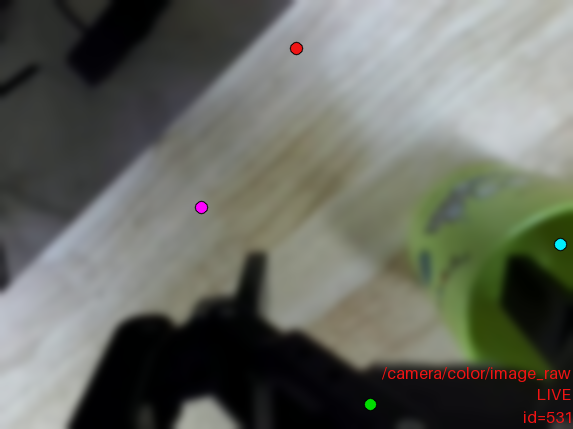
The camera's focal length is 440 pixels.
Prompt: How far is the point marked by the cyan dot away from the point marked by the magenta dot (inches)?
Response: 8

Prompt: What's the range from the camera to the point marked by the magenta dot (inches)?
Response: 10

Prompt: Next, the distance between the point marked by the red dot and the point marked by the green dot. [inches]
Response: 8

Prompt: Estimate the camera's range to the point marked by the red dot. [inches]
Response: 9

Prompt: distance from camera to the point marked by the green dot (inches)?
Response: 3

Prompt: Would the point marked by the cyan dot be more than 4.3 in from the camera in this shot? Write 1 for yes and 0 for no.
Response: 1

